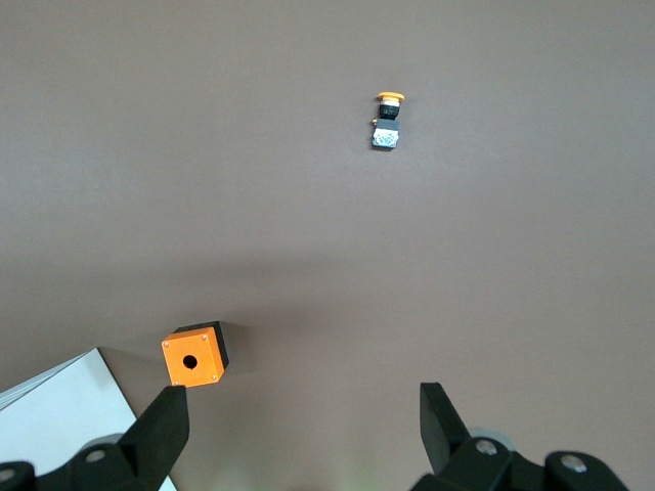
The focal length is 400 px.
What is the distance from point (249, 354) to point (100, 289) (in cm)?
26.4

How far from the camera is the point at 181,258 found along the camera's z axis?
633mm

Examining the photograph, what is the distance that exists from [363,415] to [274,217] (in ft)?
1.19

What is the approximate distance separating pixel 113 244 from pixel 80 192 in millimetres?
95

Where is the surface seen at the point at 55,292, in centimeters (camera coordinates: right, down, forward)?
(-45.0, 7.4, 64.4)

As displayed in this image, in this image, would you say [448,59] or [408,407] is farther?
[408,407]

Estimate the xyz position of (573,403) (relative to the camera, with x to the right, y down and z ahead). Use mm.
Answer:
(407, 261, 654)

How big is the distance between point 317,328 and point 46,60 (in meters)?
0.58

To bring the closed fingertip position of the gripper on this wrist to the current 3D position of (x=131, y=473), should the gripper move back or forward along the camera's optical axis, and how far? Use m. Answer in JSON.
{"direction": "back", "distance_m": 0.065}

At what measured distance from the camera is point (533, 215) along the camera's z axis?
2.011ft

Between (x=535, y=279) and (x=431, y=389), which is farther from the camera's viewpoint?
(x=535, y=279)

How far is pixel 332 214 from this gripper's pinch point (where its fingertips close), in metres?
0.47

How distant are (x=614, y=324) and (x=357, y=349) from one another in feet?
1.37

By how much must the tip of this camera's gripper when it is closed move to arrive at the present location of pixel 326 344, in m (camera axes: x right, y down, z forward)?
(0.006, 0.099, 0.484)

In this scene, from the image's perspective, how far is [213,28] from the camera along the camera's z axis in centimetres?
58.4

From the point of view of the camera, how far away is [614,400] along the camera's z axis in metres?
0.65

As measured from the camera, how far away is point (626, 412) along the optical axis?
2.147 ft

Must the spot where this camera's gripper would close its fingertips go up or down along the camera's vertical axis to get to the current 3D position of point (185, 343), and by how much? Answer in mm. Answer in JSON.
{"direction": "down", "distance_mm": 83}

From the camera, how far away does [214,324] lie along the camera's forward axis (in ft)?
2.08

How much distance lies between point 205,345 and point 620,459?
0.72 meters

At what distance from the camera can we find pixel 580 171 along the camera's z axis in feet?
1.98

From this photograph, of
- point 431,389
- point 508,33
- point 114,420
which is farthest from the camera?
point 114,420

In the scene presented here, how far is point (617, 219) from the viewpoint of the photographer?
61.1 cm

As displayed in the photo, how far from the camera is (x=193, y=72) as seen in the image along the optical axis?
0.59 metres

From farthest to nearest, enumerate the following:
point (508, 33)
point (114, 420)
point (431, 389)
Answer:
point (114, 420), point (508, 33), point (431, 389)

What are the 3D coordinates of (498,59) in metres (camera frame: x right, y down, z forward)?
(0.250, -0.278, 0.582)
